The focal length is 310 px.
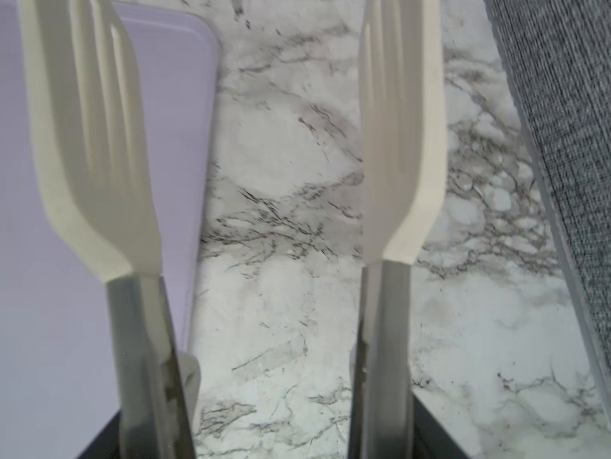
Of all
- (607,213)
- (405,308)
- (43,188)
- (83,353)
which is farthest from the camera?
(607,213)

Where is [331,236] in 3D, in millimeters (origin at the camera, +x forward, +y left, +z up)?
(268, -20, -5)

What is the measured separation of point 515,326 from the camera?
296mm

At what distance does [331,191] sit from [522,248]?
187 mm

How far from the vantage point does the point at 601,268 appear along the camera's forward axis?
0.36 metres

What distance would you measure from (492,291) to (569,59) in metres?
0.26

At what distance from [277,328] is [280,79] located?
0.672ft

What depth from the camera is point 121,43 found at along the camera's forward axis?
0.09 m

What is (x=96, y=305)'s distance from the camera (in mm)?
213

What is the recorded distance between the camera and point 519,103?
34.7 centimetres

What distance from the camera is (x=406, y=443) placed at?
2.93 inches

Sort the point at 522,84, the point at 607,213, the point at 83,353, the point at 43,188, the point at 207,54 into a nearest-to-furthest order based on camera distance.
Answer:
the point at 43,188
the point at 83,353
the point at 207,54
the point at 607,213
the point at 522,84

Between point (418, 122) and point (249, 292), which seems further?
point (249, 292)

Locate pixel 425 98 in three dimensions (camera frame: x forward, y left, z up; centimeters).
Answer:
(7.1, -2.7, 2.8)

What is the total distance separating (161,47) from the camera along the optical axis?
0.25 m

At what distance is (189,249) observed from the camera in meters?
0.23

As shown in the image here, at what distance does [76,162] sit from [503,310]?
33.0cm

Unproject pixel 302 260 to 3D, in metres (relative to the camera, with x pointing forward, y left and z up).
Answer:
(0.258, 0.004, -0.023)

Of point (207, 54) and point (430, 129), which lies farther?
point (207, 54)

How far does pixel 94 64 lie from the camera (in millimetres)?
73

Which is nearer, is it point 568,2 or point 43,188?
point 43,188

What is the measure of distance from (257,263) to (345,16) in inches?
9.98

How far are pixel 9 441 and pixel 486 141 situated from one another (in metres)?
0.44
